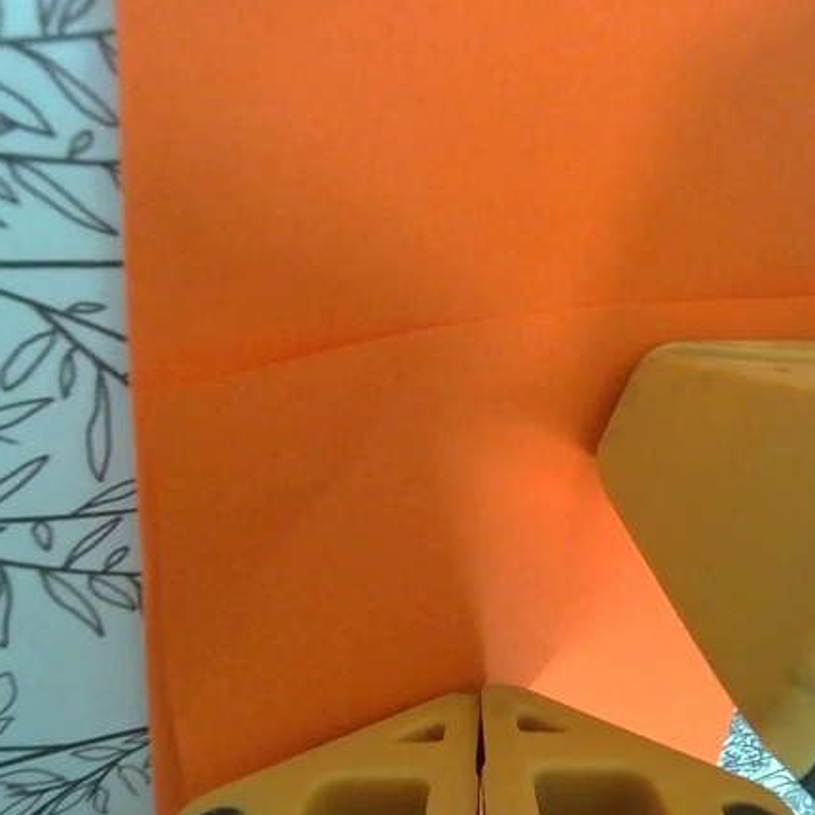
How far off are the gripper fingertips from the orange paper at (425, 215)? 6.2 cm.
